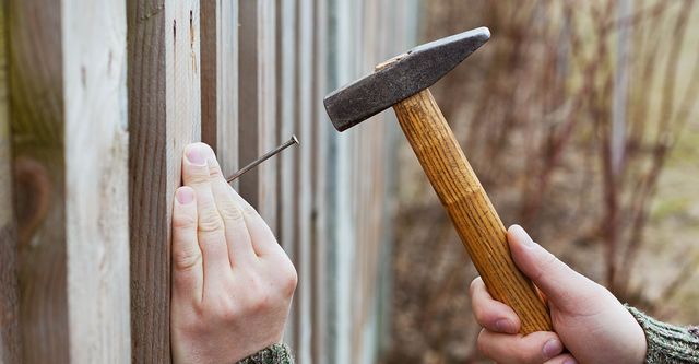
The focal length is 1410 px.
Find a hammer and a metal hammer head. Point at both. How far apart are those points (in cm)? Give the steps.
Hammer: at (443, 161), depth ≈ 87.4 cm
Metal hammer head: at (400, 78), depth ≈ 86.2 cm
Offset across the image ≈ 5.7 cm
Depth offset = 87.4 − 86.2 = 1.2 cm
Total distance = √(offset across the image² + depth offset²) = √(5.7² + 1.2²) = 5.8 cm
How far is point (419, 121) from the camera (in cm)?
87.0
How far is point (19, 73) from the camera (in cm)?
62.6
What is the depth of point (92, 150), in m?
0.649
